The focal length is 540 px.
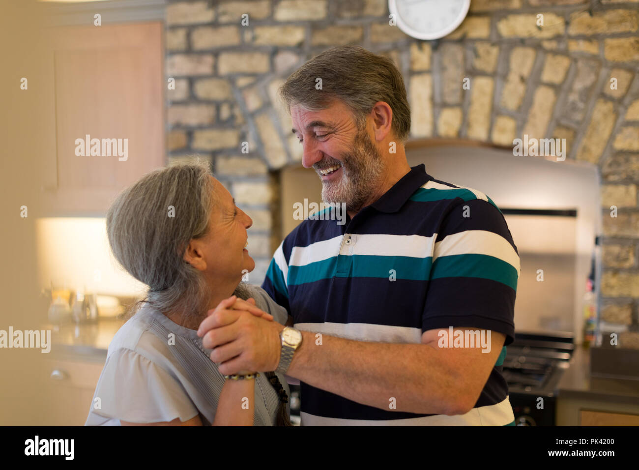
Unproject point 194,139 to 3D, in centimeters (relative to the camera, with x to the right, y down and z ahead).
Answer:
(-64, -49, 277)

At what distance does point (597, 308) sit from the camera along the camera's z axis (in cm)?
232

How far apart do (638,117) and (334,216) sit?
160cm

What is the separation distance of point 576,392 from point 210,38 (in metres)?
2.27

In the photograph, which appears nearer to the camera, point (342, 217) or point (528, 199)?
point (342, 217)

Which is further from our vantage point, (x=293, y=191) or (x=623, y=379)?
(x=293, y=191)

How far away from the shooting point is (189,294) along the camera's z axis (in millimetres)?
1101

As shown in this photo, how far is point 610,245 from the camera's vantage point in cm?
227

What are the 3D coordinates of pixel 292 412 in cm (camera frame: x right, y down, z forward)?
(-12, 81, 249)

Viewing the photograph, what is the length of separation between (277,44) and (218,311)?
6.38 feet

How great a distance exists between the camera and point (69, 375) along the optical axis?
2.69 metres

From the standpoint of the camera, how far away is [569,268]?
278cm

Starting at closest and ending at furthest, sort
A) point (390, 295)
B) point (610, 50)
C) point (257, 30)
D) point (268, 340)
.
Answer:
point (268, 340) → point (390, 295) → point (610, 50) → point (257, 30)

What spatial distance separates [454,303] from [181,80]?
2180 millimetres

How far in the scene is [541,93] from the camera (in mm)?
2299

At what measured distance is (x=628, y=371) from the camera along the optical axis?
2.24 metres

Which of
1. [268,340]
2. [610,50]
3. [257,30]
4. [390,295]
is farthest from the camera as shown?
[257,30]

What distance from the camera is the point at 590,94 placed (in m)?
2.24

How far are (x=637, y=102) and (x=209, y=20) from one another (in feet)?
6.44

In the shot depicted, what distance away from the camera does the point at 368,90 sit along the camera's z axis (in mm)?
1195

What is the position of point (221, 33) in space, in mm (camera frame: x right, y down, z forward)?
(-480, -992, 2668)

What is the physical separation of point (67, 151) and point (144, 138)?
0.43 metres

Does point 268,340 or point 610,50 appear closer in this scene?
point 268,340
